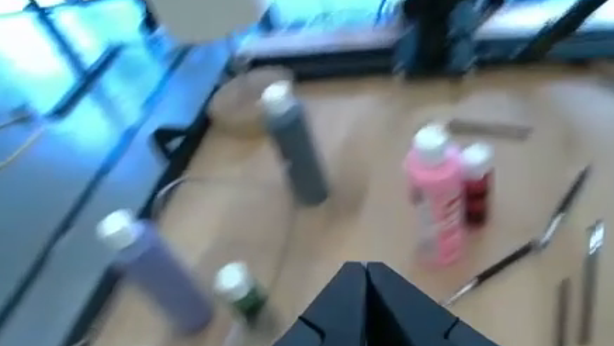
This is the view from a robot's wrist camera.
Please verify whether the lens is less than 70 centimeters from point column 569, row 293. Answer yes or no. Yes
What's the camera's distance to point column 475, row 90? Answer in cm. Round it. 67 centimeters
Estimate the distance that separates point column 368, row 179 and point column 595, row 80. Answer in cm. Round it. 35 centimeters
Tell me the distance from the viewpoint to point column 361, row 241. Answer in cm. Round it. 53 centimeters
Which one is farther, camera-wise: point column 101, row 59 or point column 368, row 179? Point column 101, row 59
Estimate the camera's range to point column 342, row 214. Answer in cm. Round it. 56 centimeters
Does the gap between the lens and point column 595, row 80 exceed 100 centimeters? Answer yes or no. No
